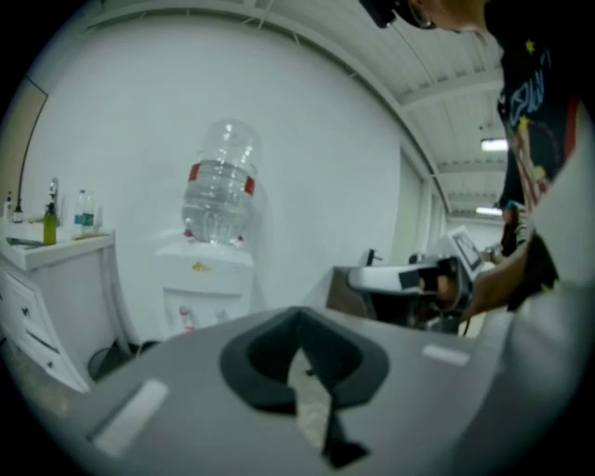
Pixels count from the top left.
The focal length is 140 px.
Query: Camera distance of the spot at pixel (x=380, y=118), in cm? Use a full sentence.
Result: The spot at pixel (x=380, y=118) is at a depth of 133.6 centimeters.
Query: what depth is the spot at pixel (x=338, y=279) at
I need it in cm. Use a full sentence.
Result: The distance between the lens and the spot at pixel (x=338, y=279) is 101.7 centimeters.
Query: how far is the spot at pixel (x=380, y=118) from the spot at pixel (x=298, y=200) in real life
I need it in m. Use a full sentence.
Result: The direct distance between the spot at pixel (x=298, y=200) and the spot at pixel (x=380, y=118) works out to 1.737 meters.
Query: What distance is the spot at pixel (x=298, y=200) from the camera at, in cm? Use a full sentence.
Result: Looking through the camera, the spot at pixel (x=298, y=200) is about 89.1 centimeters away.
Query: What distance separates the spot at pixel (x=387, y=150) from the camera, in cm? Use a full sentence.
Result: The camera is separated from the spot at pixel (x=387, y=150) by 140.4 centimeters.
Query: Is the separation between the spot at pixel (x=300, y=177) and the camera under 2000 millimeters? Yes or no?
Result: yes
